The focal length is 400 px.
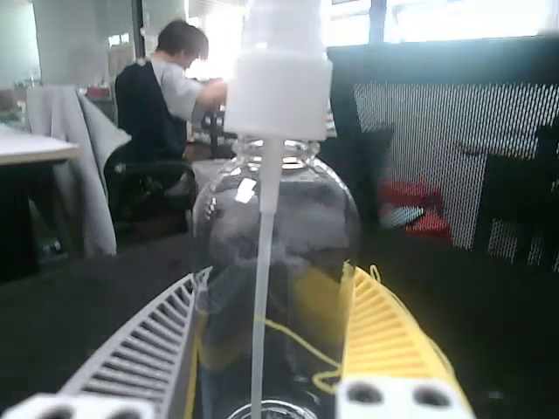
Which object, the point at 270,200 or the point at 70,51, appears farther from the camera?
the point at 70,51

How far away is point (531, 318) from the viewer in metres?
0.323

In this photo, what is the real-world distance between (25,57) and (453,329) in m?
2.776

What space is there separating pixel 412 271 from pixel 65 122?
1.379 m

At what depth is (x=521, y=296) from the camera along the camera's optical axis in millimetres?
358

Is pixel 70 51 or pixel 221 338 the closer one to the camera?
pixel 221 338

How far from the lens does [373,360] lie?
88 mm

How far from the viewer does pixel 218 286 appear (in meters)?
0.093

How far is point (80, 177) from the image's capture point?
140.2 centimetres

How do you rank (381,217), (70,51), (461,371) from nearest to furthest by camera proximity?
(461,371)
(381,217)
(70,51)

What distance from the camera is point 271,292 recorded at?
89 mm

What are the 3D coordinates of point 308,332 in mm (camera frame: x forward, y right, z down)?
(92, 9, 30)

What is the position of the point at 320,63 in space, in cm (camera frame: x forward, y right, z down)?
(8.2, 1.0, -2.9)

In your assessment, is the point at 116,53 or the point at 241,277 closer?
the point at 241,277

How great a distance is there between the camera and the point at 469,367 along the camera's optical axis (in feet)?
0.859

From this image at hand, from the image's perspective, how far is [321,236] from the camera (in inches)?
3.55

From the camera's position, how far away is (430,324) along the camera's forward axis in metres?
0.311

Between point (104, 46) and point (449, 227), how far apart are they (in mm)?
2751

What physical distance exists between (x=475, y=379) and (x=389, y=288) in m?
0.122

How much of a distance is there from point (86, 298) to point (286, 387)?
29.4 cm

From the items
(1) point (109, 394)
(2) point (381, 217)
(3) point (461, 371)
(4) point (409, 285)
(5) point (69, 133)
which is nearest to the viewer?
(1) point (109, 394)

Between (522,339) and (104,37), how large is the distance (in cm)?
291.9

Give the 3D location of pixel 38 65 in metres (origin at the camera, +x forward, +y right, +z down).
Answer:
(2.416, -1.399, -0.840)
